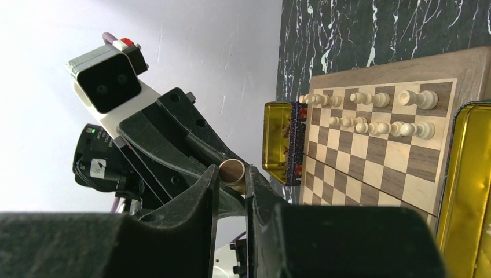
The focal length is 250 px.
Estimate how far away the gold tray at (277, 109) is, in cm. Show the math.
Physical size ≈ 17.7 cm
Edges: (273, 176), (278, 102)
Size in the image = sqrt((278 - 273)^2 + (176 - 102)^2) = 74 px
Depth = focal length * physical size / size in the image = 250 * 17.7 / 74 = 59.8 cm
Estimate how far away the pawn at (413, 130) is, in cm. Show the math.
Physical size ≈ 3.0 cm
Edges: (400, 130), (435, 130)
Size in the image = 435 - 400 = 35 px
Depth = focal length * physical size / size in the image = 250 * 3.0 / 35 = 21.4 cm
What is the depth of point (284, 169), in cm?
59.5
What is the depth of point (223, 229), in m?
0.83
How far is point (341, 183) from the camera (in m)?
0.36
